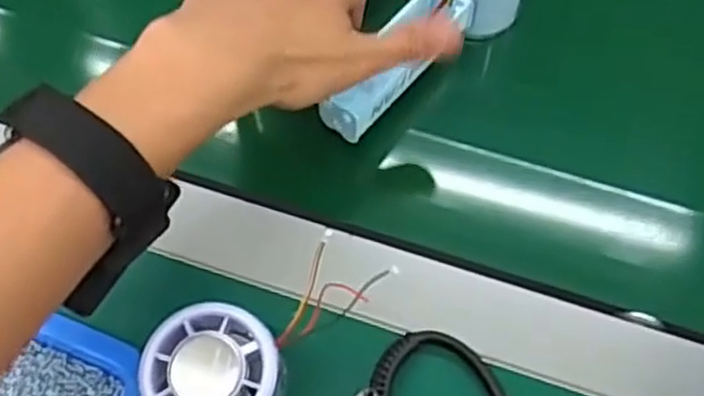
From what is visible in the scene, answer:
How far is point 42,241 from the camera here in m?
0.262

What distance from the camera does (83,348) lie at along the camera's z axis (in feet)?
1.243

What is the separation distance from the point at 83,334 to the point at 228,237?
8.5cm

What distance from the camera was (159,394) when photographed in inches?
12.76

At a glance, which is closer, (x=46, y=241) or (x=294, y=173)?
(x=46, y=241)

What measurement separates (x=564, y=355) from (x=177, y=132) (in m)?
0.273

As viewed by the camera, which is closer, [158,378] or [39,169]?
[39,169]

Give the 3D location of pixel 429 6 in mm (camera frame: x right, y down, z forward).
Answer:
(43, -107, 430)

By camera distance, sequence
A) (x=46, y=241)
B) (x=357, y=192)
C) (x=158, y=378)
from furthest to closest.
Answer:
(x=357, y=192) > (x=158, y=378) > (x=46, y=241)

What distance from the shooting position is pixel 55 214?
0.868 feet

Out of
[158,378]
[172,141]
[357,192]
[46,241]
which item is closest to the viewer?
[46,241]

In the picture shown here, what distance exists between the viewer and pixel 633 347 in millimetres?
451

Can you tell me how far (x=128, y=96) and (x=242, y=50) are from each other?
49 mm

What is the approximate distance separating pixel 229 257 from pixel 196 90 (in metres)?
0.134

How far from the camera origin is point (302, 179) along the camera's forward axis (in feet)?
1.570

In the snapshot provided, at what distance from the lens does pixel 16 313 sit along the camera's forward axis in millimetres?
265

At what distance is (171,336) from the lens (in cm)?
33.2

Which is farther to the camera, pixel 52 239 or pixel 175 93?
pixel 175 93

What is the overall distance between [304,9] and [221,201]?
0.116 metres

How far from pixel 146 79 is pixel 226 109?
32 millimetres

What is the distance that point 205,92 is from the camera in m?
0.296

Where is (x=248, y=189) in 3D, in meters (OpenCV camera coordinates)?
(-0.067, -0.005, 0.497)

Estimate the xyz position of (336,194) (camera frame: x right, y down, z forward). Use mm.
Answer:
(-10, -2, 475)
